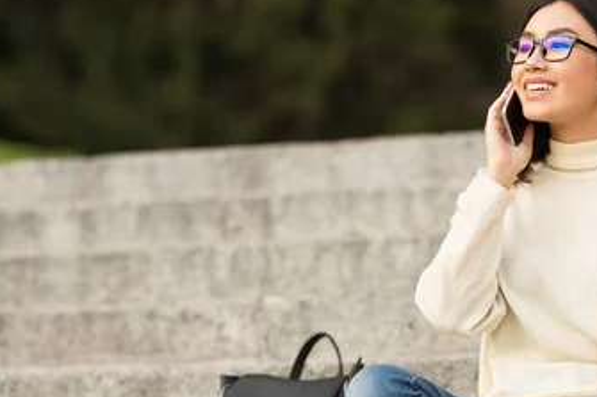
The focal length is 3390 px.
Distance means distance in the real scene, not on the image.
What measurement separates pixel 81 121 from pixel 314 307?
1905 centimetres

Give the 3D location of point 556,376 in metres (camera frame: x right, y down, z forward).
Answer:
(0.61, 0.42, 8.03)

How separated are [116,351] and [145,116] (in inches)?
726

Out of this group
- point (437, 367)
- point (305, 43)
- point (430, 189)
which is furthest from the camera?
point (305, 43)

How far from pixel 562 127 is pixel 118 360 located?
10.5 ft

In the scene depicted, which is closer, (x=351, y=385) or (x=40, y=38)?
(x=351, y=385)

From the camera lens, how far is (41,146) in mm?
30862

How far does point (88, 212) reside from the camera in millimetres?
13913

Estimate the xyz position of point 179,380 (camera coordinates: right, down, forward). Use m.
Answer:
(-0.35, 0.54, 10.04)

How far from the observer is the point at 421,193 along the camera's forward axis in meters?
13.0

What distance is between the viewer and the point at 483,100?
104 feet

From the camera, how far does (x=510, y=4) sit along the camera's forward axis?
1249 inches

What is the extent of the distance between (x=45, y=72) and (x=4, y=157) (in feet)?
23.7

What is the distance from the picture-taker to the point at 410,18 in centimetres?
2909

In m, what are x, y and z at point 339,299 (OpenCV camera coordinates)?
(0.13, 0.33, 10.86)

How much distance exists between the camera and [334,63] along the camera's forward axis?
29137 mm

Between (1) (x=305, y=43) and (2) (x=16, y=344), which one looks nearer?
(2) (x=16, y=344)

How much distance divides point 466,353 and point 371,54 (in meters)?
19.4

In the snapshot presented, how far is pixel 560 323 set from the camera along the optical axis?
805 cm

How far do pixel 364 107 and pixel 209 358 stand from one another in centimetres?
1900

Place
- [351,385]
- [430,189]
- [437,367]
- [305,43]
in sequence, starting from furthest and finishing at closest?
[305,43] > [430,189] > [437,367] > [351,385]

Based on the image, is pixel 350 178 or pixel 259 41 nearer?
pixel 350 178

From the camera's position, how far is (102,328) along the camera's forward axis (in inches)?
443
